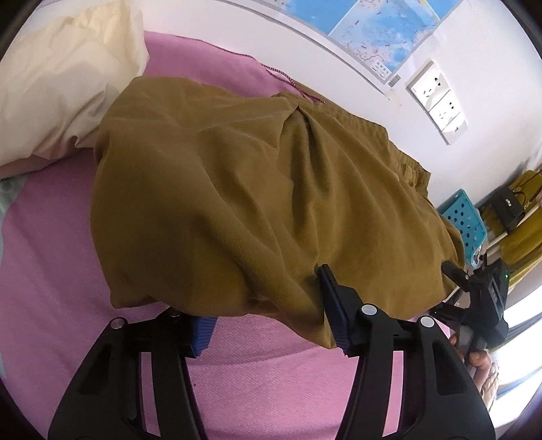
more remote of the spot at (112, 201) and the spot at (236, 175): The spot at (236, 175).
the spot at (394, 197) depth from viewpoint: 16.8 centimetres.
Euclidean the spot at (112, 201)–the spot at (137, 254): 2.7 centimetres.
the spot at (200, 187) distance from viewpoint: 8.2 centimetres.
